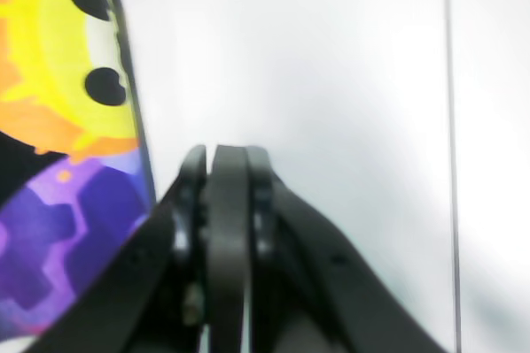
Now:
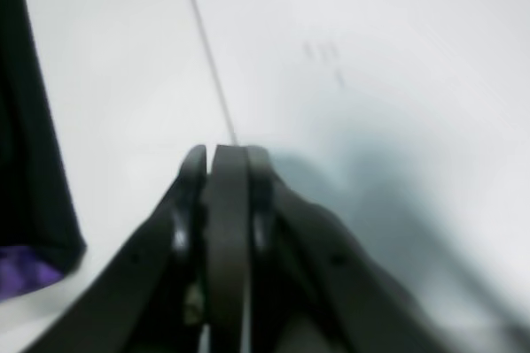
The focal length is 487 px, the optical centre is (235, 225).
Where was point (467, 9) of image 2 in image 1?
out of view
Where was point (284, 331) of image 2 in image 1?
on the gripper
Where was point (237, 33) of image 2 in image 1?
[489, 235]
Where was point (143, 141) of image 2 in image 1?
hidden
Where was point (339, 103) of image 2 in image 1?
out of view
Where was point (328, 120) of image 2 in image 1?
out of view
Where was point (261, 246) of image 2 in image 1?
on the gripper
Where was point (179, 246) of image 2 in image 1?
on the gripper
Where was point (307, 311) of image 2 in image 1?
on the gripper
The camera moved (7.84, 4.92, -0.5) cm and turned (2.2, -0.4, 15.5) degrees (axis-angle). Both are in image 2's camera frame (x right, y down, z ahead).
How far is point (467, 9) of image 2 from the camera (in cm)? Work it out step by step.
Same point in image 1: out of view, so can't triangulate
Depth: about 13.3 cm
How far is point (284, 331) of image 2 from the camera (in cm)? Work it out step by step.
Same point in image 1: it moves with the camera, so can't triangulate
Depth: about 9.4 cm
